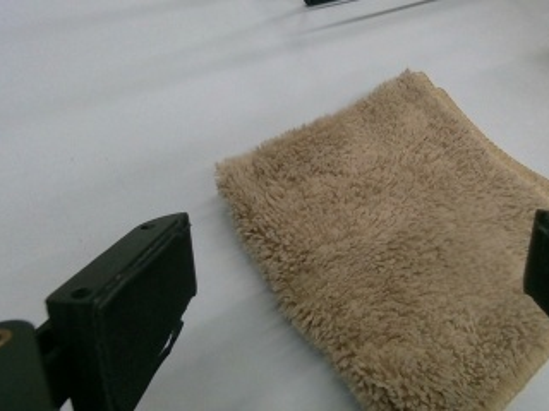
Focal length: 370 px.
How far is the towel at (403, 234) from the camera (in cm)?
14.1
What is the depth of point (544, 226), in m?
0.086
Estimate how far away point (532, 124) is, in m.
0.216
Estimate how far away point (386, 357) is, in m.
0.123
